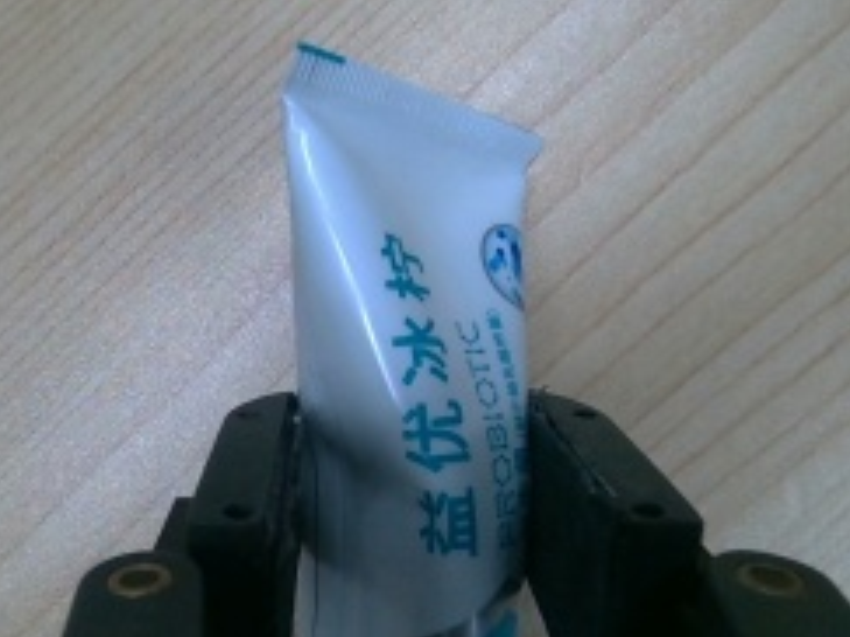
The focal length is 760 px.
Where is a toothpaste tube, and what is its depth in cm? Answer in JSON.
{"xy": [407, 166], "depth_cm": 8.0}
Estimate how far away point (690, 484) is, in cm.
11.8
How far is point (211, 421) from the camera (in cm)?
12.3
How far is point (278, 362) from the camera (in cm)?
12.1
